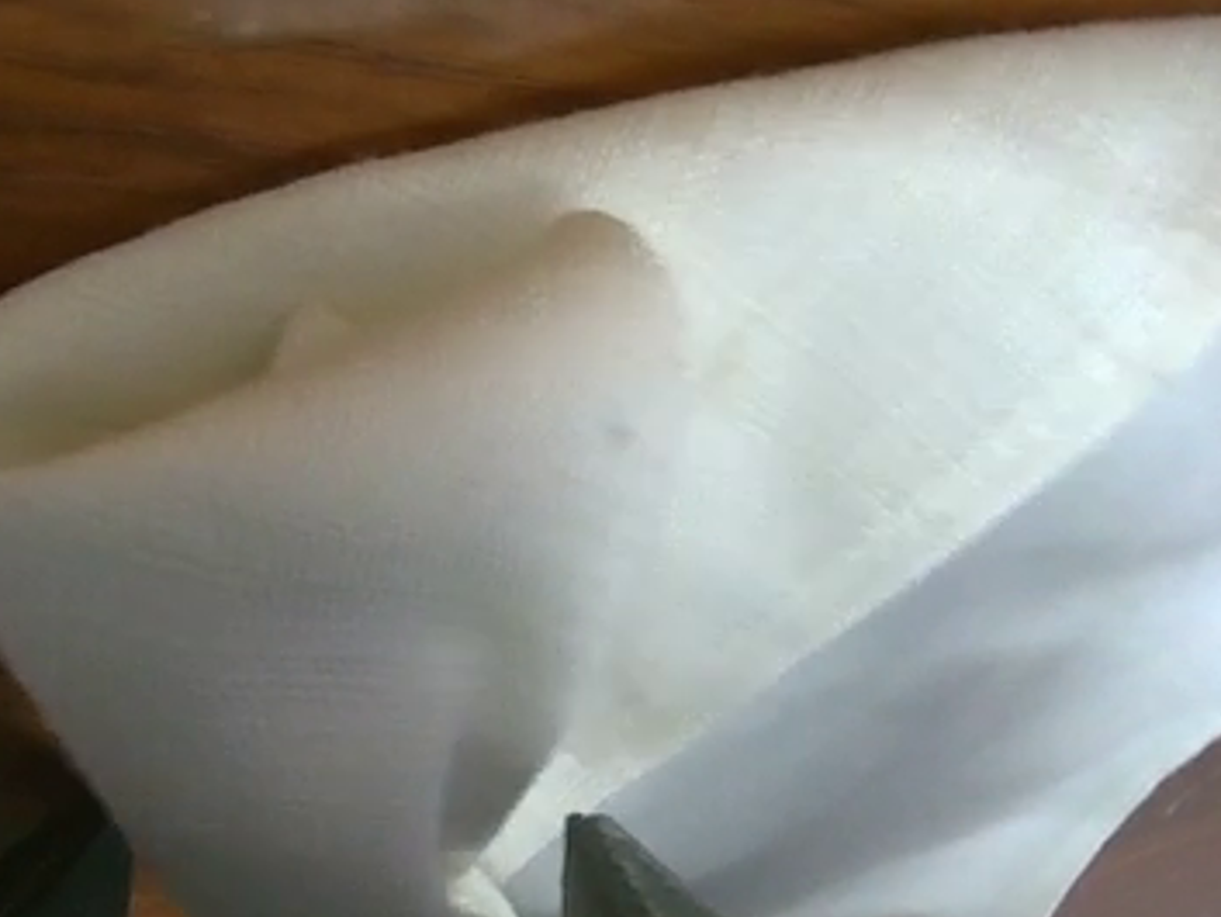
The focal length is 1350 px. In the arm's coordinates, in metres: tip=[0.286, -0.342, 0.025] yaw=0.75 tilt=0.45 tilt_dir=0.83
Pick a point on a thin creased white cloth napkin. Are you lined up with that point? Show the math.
Thin creased white cloth napkin: at (472, 410)
Where the gripper would land: (339, 836)
Error right in the picture ≈ 0.006 m
Error up in the picture ≈ 0.064 m
Picture right, in the arm's axes = (cos(yaw), sin(yaw)) = (cos(0.75), sin(0.75)) = (0.732, 0.682)
Picture up, in the arm's axes = (-sin(yaw), cos(yaw)) = (-0.682, 0.732)
Move = error right · picture right + error up · picture up = 0.006 · (0.732, 0.682) + 0.064 · (-0.682, 0.732) = (-0.039, 0.051) m
Goal = tip + move = (0.286, -0.342) + (-0.039, 0.051) = (0.247, -0.291) m
Length of the move = √((-0.039)² + 0.051²) = 0.064 m
Lined up (within 0.02 m)? 0.064 ≥ 0.02, so no
